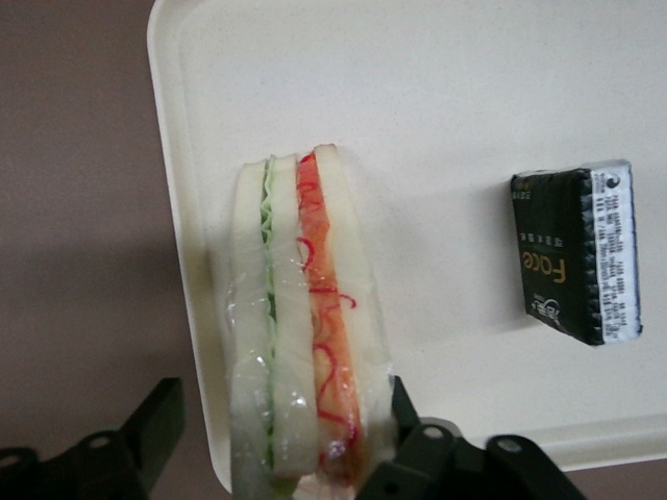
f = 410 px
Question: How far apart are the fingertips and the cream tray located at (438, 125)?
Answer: approximately 14.0 cm

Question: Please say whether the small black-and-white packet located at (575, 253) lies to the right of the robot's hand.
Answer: yes

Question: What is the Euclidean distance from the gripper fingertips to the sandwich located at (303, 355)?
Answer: approximately 4.4 cm

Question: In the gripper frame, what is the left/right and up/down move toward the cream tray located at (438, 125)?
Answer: right: 6.4 cm, up: 11.0 cm

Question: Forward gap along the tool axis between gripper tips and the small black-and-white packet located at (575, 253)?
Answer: approximately 0.9 cm

